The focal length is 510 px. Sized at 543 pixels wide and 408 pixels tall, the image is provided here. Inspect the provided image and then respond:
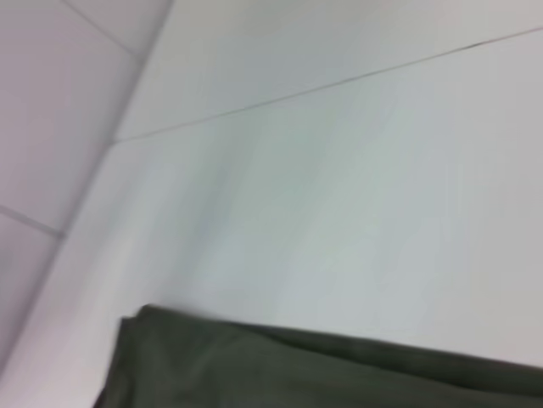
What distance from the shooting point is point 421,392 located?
1.049 ft

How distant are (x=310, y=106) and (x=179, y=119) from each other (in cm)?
30.7

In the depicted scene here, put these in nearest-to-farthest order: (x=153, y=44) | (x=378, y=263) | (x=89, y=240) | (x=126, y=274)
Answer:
(x=378, y=263) → (x=126, y=274) → (x=89, y=240) → (x=153, y=44)

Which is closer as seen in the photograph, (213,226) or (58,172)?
(213,226)

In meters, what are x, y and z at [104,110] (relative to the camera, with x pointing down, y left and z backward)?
(-0.187, 0.338, -1.015)

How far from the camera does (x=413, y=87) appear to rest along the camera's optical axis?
1.588ft

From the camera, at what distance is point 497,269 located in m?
0.343

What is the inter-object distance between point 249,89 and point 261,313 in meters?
0.344

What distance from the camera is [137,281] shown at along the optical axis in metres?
0.670

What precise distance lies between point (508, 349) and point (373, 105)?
0.274 m

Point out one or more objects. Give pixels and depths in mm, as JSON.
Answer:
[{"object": "shirt", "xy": [280, 370], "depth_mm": 423}]

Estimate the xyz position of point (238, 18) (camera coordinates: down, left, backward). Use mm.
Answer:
(-306, 62, -846)

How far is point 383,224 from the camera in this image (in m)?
0.428

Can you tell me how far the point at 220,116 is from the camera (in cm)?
72.8

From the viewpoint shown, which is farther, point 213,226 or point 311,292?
point 213,226

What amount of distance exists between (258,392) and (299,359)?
5.0 cm

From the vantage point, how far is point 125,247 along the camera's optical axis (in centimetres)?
74.0

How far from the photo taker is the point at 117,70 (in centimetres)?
103.5
